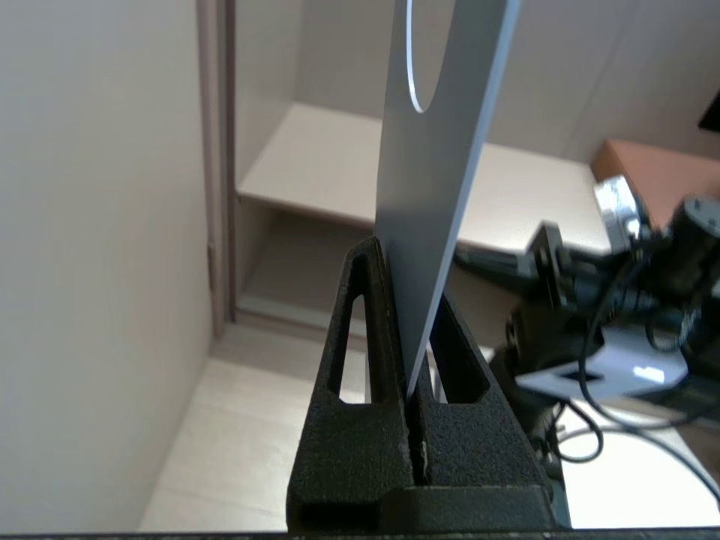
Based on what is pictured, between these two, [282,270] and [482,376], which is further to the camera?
[282,270]

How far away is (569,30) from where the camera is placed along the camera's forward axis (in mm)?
1194

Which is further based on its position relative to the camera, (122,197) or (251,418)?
(251,418)

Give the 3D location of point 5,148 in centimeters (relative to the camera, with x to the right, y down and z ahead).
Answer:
(-30.2, -10.3, 40.3)

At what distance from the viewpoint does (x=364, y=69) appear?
1.303m

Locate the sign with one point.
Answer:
(440,165)

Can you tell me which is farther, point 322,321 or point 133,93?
point 322,321

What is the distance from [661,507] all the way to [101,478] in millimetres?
1125

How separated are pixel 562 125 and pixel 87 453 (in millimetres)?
1331

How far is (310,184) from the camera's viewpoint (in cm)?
110.1

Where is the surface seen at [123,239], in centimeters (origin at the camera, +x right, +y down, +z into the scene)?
(-31.3, -4.0, 63.3)

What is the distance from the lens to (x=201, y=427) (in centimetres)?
105.5

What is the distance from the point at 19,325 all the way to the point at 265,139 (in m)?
0.787

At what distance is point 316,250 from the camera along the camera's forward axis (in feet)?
4.911

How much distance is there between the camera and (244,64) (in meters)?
0.888

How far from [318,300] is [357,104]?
55.7 centimetres

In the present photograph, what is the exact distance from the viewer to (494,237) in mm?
1056

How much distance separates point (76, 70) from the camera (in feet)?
1.564
